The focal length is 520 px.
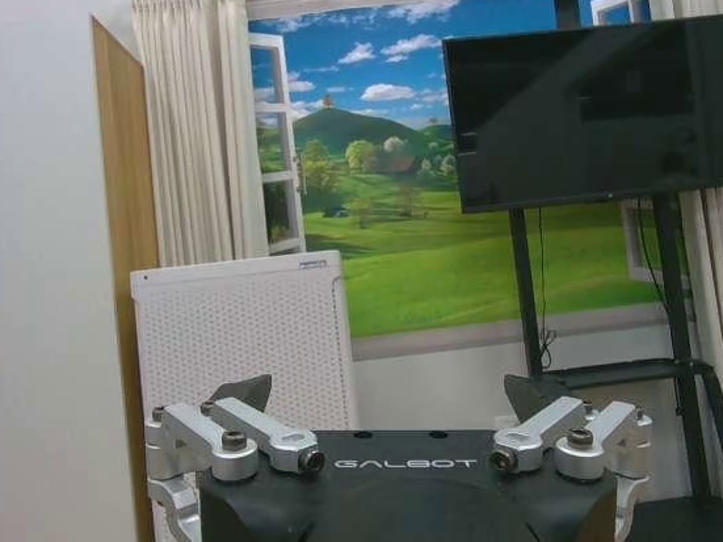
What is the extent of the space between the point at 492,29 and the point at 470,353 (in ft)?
3.901

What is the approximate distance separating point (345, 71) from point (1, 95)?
108.1 cm

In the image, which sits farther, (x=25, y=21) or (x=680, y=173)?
(x=680, y=173)

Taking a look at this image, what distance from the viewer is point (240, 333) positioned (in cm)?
134.9

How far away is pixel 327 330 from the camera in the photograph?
4.426 feet

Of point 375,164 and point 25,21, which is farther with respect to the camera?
point 375,164

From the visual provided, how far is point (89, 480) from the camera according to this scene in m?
1.369

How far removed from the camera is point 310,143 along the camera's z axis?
189.0cm

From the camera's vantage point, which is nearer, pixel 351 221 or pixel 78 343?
pixel 78 343

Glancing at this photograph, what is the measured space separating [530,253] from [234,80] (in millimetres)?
1209

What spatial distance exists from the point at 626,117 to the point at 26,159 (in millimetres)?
1783

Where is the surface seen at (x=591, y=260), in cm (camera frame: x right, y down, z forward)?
(83.2, -3.7, 186.2)

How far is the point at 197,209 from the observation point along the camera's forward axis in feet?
5.695

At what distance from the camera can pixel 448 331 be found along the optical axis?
1.865m

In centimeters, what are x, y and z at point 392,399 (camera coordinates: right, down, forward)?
(11.4, 46.5, 186.3)

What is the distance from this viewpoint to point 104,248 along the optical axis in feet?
4.553

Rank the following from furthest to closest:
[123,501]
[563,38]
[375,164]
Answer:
1. [375,164]
2. [563,38]
3. [123,501]

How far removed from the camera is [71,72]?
1.402 meters

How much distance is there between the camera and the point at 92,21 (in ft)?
4.616

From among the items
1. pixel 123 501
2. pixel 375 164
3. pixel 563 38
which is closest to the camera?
pixel 123 501

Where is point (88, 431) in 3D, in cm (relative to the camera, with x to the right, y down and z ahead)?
(-72.8, 42.8, 137.1)

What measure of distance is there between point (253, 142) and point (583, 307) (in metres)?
1.313

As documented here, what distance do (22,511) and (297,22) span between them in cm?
177.8
